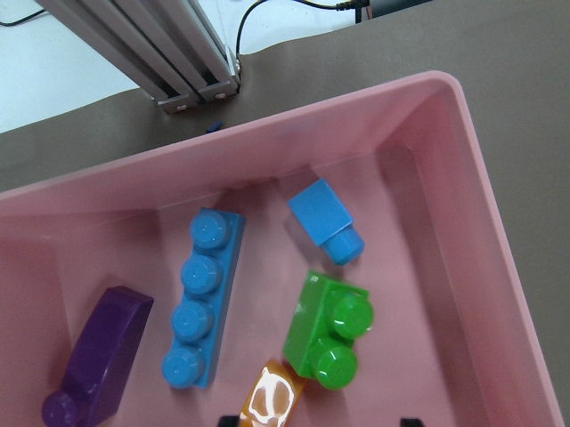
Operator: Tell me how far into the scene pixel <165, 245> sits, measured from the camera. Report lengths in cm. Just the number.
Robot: 33.3
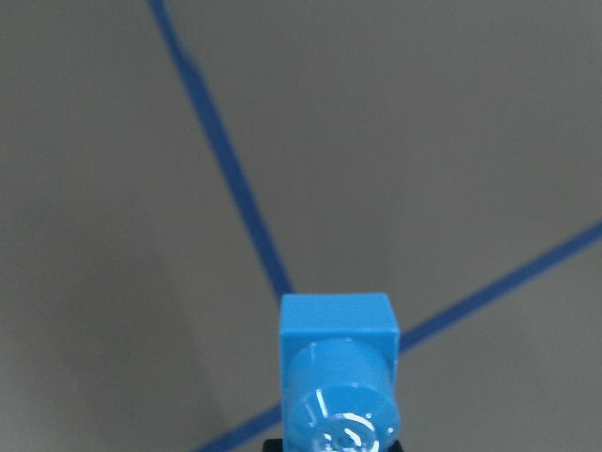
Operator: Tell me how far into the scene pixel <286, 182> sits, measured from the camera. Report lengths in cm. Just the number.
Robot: 23.6
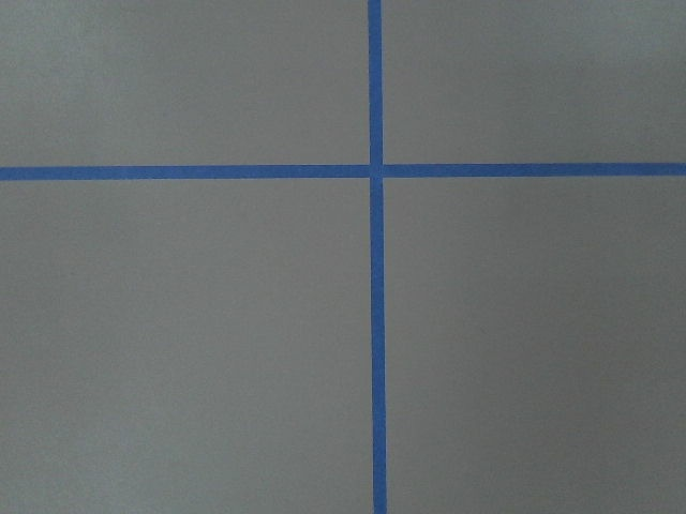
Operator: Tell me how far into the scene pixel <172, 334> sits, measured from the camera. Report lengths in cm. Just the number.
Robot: 36.7
